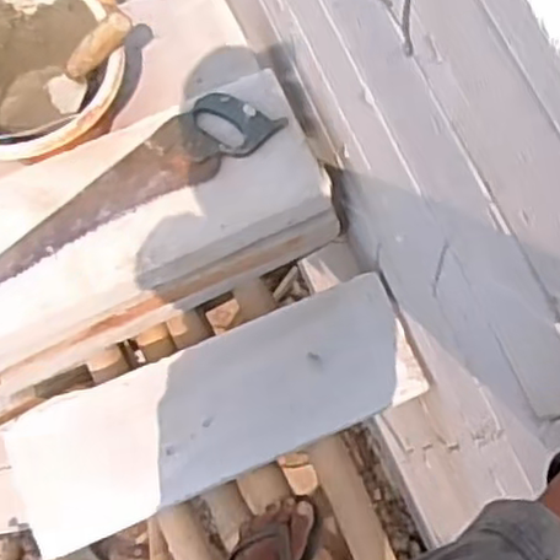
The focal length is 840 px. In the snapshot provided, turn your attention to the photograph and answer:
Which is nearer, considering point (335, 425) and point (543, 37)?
point (543, 37)

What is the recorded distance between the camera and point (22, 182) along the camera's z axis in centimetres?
112.8

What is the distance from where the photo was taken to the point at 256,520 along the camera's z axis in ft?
4.285

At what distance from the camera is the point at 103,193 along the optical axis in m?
1.137

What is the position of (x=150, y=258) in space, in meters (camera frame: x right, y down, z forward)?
(-0.165, -0.029, 1.093)

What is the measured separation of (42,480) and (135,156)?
19.88 inches

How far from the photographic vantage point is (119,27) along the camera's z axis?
103.0cm

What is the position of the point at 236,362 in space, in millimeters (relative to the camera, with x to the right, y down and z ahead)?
(-64, 124, 1279)

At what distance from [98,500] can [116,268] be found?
1.238 ft

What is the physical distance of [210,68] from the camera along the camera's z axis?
1.282m

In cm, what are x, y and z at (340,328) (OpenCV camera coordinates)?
(9.4, 7.4, 129.2)

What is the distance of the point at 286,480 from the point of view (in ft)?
4.376

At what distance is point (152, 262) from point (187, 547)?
48.8 centimetres

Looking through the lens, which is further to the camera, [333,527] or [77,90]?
[333,527]

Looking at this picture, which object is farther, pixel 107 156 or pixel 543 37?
pixel 107 156

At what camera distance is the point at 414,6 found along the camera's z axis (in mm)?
535

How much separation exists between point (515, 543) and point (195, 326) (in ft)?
3.785

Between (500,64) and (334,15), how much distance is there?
15.67 inches

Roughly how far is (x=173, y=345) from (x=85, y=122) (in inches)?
19.07

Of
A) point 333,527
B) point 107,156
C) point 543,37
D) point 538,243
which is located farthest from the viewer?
point 333,527

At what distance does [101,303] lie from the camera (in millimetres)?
1138

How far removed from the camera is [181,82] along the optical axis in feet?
4.200

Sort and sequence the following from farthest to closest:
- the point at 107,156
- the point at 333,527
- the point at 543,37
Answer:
the point at 333,527
the point at 107,156
the point at 543,37
